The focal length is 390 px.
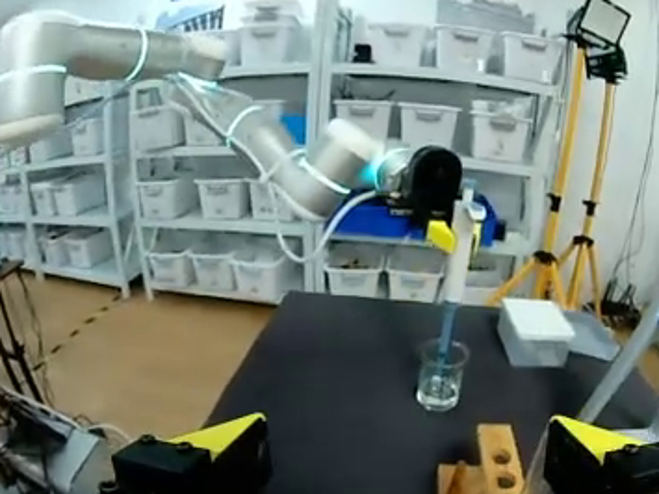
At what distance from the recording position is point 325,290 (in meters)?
2.166

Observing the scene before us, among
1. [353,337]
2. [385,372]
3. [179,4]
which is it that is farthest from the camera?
[179,4]

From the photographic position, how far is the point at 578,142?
78.93 inches

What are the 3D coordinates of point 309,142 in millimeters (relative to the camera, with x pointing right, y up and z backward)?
(-113, 519, -1905)

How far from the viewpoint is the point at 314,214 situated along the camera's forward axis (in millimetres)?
654

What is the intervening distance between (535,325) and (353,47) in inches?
80.71

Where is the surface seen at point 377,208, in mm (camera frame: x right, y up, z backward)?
(227, 183, -1859)

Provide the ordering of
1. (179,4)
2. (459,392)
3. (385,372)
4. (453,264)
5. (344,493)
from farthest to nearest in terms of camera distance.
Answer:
(179,4)
(385,372)
(459,392)
(453,264)
(344,493)

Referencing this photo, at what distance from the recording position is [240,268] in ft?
7.054

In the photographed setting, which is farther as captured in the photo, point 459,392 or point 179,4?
point 179,4

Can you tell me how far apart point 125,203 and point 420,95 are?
2.106 m

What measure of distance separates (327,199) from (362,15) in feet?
6.529

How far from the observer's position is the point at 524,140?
1649mm

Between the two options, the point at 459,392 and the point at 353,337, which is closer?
the point at 459,392

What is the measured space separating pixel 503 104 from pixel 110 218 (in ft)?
7.856

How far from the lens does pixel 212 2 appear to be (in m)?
2.263

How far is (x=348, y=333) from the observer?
684mm

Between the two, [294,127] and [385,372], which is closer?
[385,372]

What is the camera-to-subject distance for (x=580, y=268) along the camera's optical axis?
181.6cm

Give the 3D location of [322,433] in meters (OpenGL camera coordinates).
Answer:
(-0.017, -0.232, -0.455)

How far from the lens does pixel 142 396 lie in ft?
5.116

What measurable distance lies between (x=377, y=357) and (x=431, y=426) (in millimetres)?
172

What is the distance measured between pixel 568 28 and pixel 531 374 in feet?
5.198
